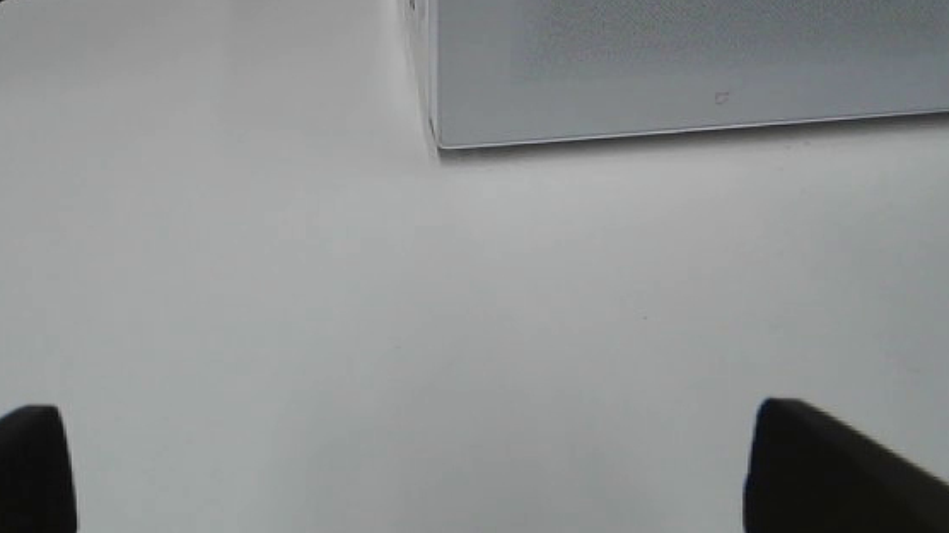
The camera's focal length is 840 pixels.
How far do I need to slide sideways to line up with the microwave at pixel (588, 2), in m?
Right 0.101 metres
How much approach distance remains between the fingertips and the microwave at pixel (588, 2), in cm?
About 37.2 centimetres
